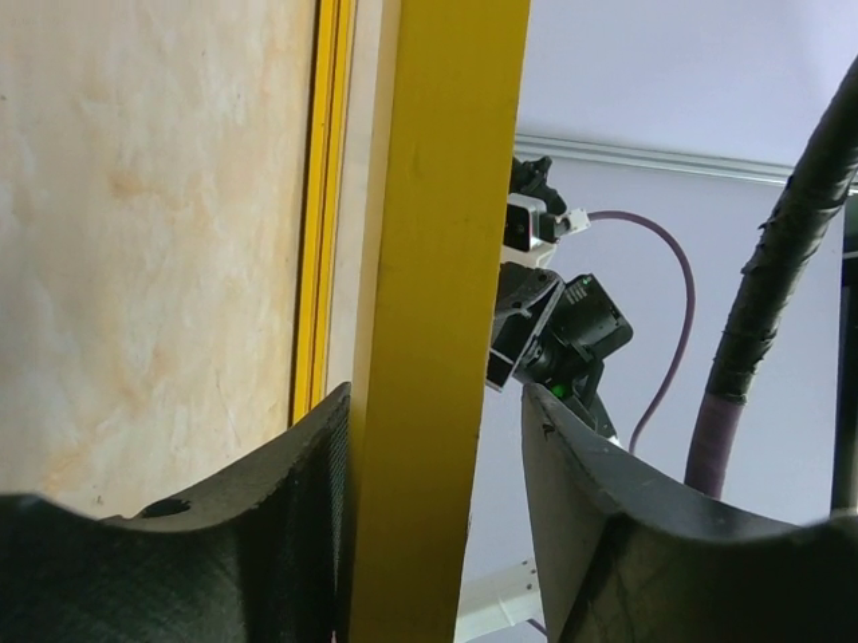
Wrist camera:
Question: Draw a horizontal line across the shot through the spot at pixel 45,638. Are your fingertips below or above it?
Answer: above

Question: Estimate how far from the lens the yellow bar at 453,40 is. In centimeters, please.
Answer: 6.9 cm

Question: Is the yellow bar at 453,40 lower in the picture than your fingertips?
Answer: no

